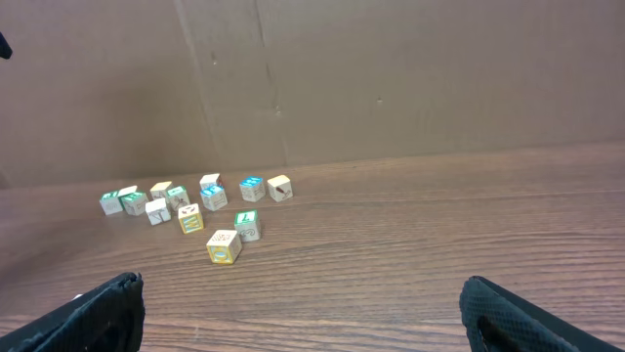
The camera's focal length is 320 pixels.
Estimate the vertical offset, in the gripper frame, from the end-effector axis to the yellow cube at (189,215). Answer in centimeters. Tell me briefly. It's 17.9 cm down in the gripper's frame.
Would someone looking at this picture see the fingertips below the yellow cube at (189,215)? Yes.
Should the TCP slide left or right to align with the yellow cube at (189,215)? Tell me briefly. The answer is left.
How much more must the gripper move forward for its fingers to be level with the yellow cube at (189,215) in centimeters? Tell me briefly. Looks like 33.0 cm.
